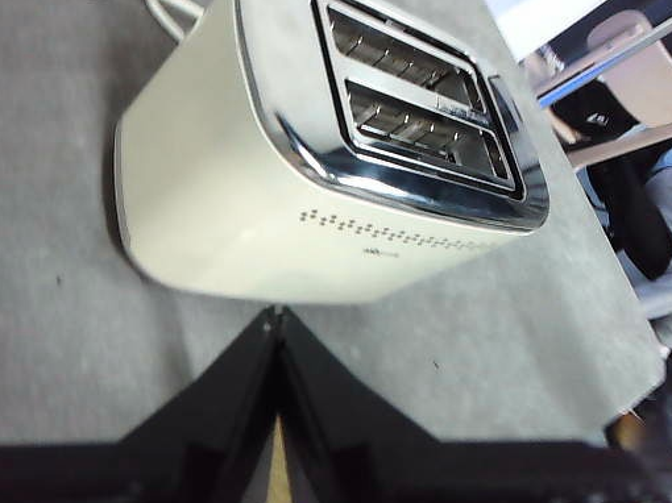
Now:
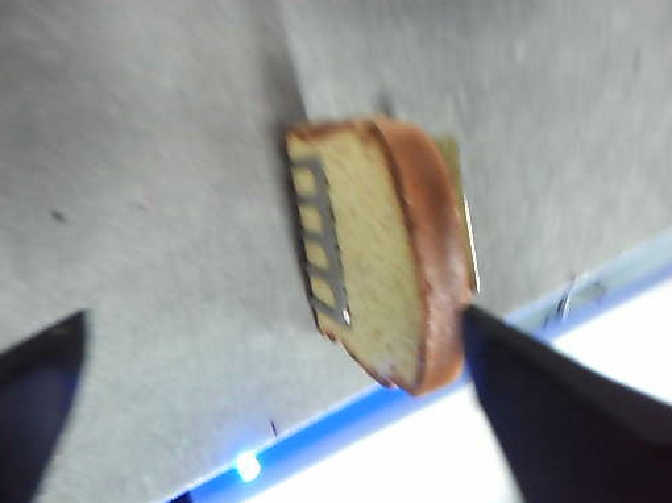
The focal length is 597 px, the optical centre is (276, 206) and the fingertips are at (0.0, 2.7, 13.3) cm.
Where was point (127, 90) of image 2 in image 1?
[51, 373]
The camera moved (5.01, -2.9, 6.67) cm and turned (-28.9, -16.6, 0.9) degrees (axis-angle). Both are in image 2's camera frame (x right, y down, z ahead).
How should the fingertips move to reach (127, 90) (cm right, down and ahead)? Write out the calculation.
Same point in image 1: (51, 373)
Lens distortion: small
With the camera's turn undone = (51, 373) rotated by (28.9, 16.6, -0.9) degrees = (238, 64)
Parallax in x = 238 - 127 = 111 px
Pixels from centre = 238 - 276 = -38 px
Depth = (focal length * move right - pixels from centre * move ahead) / parallax = (597 * 5.01 - (-38) * 6.67) / 111 = (2990.97 - (-253.46)) / 111 = 3244.43 / 111 = 29.2 cm
Right of the camera = (x - centre x) * depth / focal length = (127 - 276) * 29.2 / 597 = -7.3 cm
Down from the camera = (y - centre y) * depth / focal length = (90 - 206) * 29.2 / 597 = -5.7 cm
Offset = (right, down, depth) - fingertips = (-7.3, -5.7, 29.2) - (0.0, 2.7, 13.3) = (-7.3, -8.4, 15.9) cm
Is that point where the fingertips would close? no
